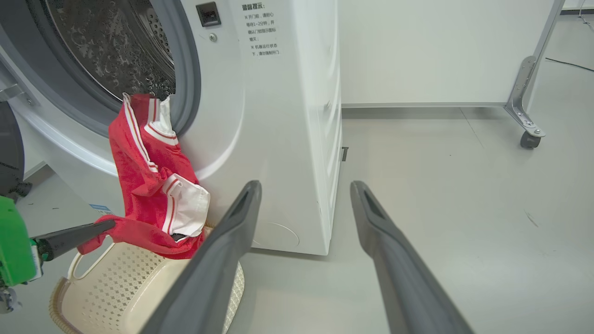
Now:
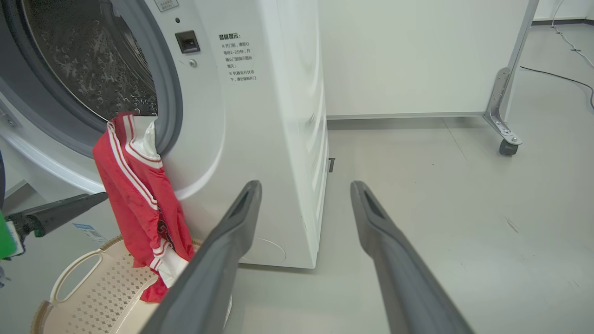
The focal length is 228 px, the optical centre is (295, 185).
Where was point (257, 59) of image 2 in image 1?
[281, 31]
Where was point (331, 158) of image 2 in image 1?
[344, 147]
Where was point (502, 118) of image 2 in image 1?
[524, 109]
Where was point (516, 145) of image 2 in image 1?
[538, 138]
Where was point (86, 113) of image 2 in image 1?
[102, 94]
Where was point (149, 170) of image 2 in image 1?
[165, 148]
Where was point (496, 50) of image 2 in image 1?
[522, 37]
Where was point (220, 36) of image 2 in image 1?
[243, 6]
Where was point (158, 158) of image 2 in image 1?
[173, 135]
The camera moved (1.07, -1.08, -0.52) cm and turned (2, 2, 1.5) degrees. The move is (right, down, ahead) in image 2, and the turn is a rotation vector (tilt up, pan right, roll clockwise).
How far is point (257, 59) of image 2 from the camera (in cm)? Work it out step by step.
In image 1: (281, 31)
Lens distortion: small
With the camera's turn undone = (281, 31) rotated by (-2, -2, -1.5) degrees = (270, 42)
Parallax in y = 42 - 59 = -17 px
Pixels from centre = 42 - 185 = -143 px
Depth = (focal length · move down - pixels from centre · move ahead) / parallax = (228 · (-1.08) - (-143) · (-0.52)) / (-17) = (-246.24 - 74.36) / (-17) = -320.6 / (-17) = 18.9 cm
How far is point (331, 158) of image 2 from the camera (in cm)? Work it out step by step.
In image 1: (344, 147)
Lens distortion: small
With the camera's turn undone = (344, 147) rotated by (-2, -2, -1.5) degrees = (335, 154)
Parallax in x = 335 - 331 = 4 px, too small to triangulate
Estimated depth ≈ 70.0 cm
